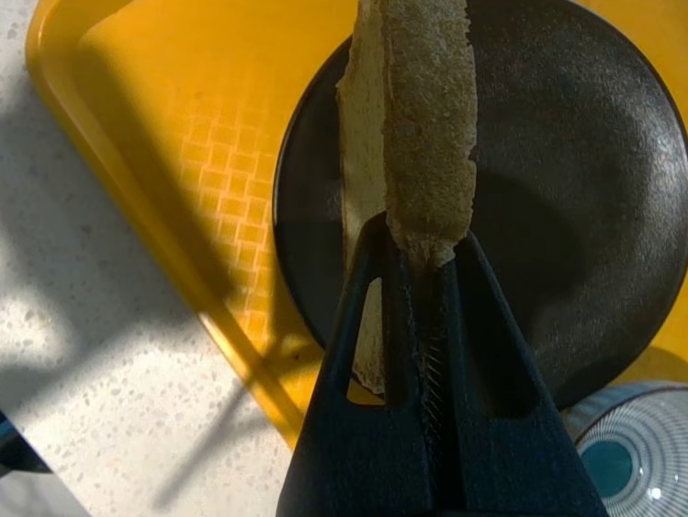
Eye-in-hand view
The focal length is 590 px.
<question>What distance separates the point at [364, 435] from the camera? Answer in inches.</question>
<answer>It's 3.2 inches away.</answer>
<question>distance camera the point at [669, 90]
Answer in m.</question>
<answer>It's roughly 0.264 meters from the lens.</answer>
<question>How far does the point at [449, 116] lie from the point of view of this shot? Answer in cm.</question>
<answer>Looks like 10.2 centimeters.</answer>
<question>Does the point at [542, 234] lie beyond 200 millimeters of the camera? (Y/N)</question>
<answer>Y</answer>
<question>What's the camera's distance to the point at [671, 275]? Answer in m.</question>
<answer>It's 0.275 meters away.</answer>
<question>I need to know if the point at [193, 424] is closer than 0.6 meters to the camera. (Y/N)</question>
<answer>Y</answer>
